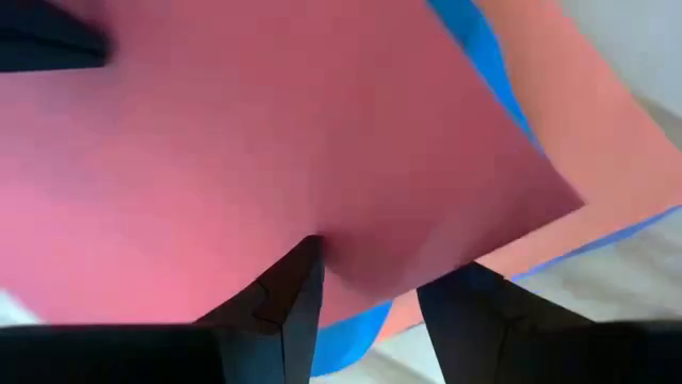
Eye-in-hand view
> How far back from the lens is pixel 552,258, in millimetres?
about 113 mm
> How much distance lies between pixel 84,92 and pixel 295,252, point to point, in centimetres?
about 11.6 cm
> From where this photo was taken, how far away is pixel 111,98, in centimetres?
about 13.3 cm
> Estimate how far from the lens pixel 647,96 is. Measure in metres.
about 0.086 m
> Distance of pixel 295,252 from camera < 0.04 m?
nope
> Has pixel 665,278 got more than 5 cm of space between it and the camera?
yep
